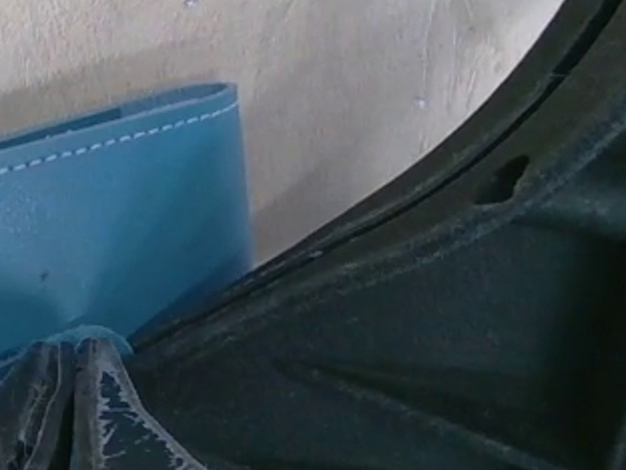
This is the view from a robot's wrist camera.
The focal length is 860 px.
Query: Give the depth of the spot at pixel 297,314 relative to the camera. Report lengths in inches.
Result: 5.5 in.
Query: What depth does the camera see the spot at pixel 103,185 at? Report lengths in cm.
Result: 14.9 cm.
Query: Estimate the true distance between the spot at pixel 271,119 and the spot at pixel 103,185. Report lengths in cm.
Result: 5.6 cm.
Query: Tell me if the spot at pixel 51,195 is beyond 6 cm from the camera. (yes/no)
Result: Yes.
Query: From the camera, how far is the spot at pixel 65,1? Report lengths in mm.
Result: 151 mm.
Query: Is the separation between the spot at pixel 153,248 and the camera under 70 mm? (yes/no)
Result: No.
